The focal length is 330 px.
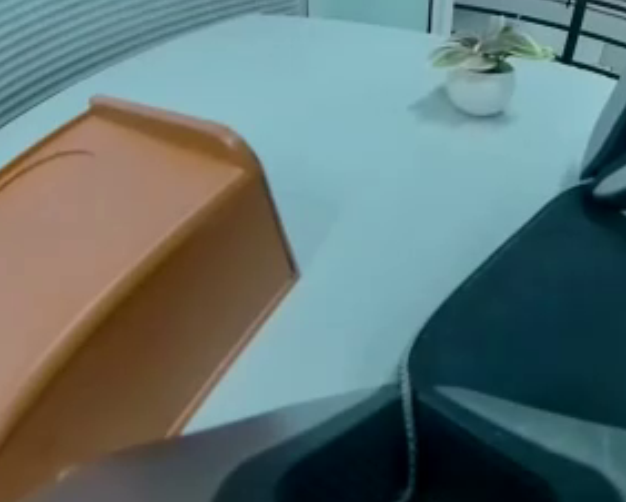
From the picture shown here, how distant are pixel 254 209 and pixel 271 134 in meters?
0.168

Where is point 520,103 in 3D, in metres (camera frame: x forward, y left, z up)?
(0.264, -0.196, 0.146)

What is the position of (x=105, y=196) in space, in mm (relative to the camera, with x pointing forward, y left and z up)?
(125, 80, 19)

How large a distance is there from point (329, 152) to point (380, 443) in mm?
201

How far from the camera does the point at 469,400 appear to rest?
0.088 metres

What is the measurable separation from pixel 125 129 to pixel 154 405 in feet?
0.412

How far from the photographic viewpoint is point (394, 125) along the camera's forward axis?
260 mm

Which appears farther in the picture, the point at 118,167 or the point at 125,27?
the point at 125,27

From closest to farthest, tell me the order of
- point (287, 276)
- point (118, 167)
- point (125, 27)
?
1. point (118, 167)
2. point (287, 276)
3. point (125, 27)

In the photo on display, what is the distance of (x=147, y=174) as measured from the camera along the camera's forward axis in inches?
5.11

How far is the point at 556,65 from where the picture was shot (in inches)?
12.98

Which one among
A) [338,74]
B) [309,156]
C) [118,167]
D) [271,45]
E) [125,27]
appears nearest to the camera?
[118,167]

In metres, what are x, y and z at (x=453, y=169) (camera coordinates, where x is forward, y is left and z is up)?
(0.210, -0.095, 0.056)

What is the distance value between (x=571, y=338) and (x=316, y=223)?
147mm

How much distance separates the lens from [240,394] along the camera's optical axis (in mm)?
138

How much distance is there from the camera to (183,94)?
37.6 cm

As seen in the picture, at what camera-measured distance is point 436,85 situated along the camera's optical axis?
308 mm

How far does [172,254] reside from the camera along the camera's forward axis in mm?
107

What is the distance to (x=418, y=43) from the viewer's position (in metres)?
0.417

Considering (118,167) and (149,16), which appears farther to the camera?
(149,16)

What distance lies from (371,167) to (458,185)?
6.1 centimetres

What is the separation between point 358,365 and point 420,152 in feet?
0.537

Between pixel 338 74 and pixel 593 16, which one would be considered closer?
pixel 338 74
